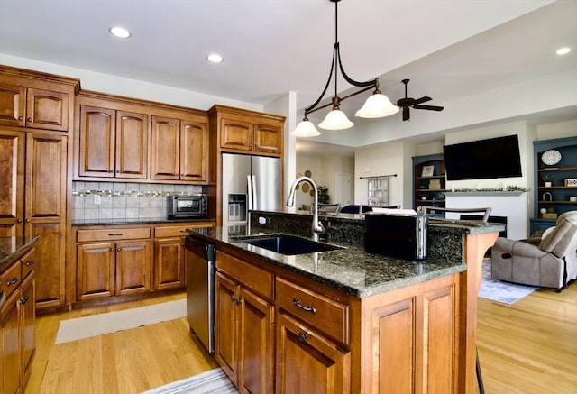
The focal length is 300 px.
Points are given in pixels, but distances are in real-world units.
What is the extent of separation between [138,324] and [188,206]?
163 centimetres

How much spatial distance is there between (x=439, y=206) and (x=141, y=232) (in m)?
6.87

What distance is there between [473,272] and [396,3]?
2.17m

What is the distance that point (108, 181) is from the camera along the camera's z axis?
3535mm

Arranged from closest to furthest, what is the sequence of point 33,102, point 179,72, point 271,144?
1. point 33,102
2. point 179,72
3. point 271,144

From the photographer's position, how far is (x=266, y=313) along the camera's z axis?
1.41 meters

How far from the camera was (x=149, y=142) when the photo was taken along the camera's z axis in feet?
12.2

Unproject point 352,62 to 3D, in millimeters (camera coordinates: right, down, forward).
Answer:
(751, -1565, 3447)

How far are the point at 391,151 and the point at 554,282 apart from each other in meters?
4.70

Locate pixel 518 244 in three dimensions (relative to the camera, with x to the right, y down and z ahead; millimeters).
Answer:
(3074, 638, 3949)

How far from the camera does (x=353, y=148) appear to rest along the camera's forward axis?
317 inches

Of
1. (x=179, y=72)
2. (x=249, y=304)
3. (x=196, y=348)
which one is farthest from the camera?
(x=179, y=72)

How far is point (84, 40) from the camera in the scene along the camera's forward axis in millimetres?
2936

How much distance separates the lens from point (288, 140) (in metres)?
4.52

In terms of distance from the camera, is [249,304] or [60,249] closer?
[249,304]

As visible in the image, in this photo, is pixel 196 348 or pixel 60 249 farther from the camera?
pixel 60 249

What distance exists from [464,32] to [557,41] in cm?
177

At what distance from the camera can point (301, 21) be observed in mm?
2621

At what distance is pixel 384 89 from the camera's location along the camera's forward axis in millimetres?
5074

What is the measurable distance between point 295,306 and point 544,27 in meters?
4.10

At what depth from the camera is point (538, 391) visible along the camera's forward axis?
1.83m

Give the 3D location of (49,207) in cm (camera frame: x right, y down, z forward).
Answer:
(-240, 11, 297)
